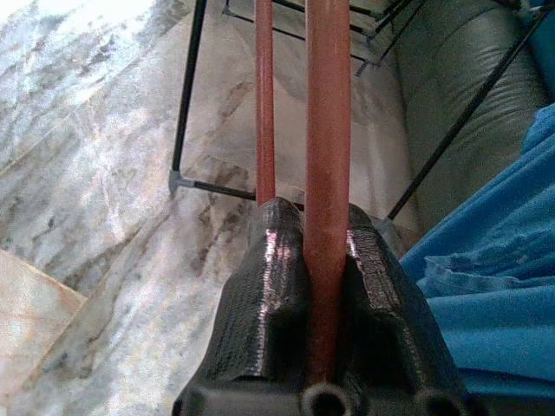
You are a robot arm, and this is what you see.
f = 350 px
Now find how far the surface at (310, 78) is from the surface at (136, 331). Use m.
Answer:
0.713 meters
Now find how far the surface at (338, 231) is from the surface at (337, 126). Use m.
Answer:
0.018 meters
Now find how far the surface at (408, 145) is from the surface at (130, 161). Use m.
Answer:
0.808 meters
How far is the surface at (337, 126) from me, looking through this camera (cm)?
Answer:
6.2 centimeters
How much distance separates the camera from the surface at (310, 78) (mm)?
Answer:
64 millimeters
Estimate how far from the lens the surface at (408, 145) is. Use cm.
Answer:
110.3 centimeters
